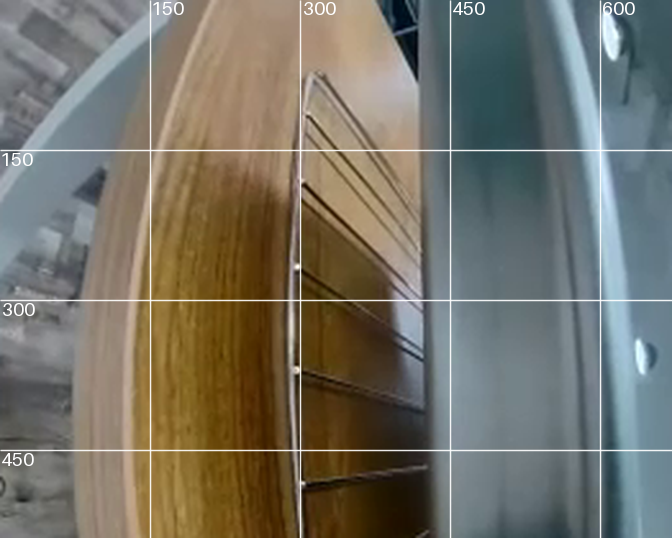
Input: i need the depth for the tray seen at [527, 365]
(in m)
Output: 0.052
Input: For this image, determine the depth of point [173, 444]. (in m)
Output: 0.075
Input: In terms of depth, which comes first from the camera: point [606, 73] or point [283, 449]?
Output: point [283, 449]
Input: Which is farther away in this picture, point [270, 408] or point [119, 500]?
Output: point [270, 408]
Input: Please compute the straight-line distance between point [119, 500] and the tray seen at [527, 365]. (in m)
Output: 0.075
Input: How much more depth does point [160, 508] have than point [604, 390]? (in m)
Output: 0.022
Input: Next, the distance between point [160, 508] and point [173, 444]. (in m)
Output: 0.013
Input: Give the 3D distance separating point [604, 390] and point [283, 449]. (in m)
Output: 0.093
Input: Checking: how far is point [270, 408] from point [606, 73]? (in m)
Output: 5.407
